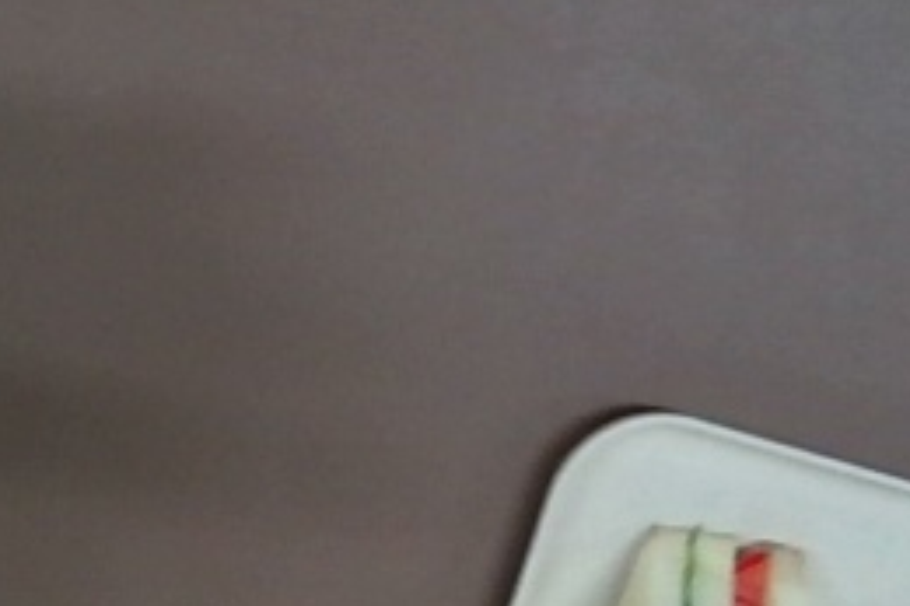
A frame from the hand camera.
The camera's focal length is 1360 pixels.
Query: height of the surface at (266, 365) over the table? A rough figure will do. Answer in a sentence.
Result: It's 0 in up.
